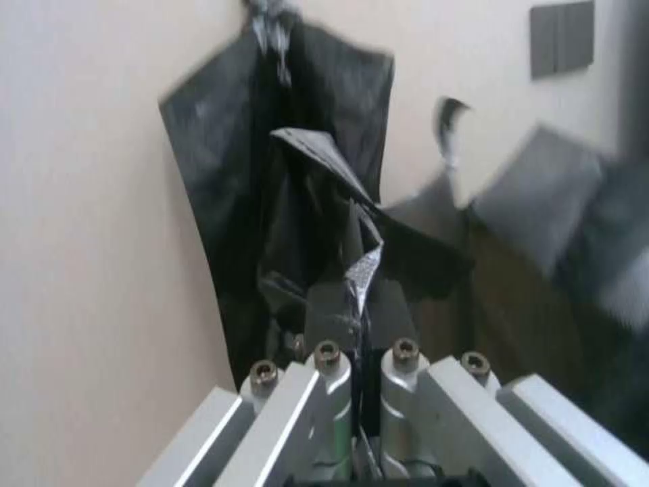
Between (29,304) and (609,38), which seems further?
(609,38)

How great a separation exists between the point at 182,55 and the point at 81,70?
8.4 centimetres

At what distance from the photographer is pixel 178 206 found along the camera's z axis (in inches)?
13.25

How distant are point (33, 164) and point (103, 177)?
2.01 inches

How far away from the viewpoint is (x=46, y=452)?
33.0 centimetres

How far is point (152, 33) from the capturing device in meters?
0.301

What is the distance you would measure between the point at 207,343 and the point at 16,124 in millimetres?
233

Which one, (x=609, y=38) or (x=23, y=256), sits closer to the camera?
(x=23, y=256)

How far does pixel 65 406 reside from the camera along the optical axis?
32.9 centimetres

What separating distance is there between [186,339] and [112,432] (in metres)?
0.103

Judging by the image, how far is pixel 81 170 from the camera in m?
0.298

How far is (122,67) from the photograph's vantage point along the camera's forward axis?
0.974ft

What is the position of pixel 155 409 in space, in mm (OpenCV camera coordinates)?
(-186, 134, 369)

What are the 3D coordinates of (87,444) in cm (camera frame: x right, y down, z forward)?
(-24.6, 15.3, 34.6)

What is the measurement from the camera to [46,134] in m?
0.283

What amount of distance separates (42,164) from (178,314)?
0.159m

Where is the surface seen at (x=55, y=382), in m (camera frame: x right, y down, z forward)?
(-0.259, 0.097, 0.321)

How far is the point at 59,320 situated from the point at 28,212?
0.259ft

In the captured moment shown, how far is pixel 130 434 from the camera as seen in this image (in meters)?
0.363

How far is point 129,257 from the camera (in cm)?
32.8

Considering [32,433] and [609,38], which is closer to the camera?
[32,433]
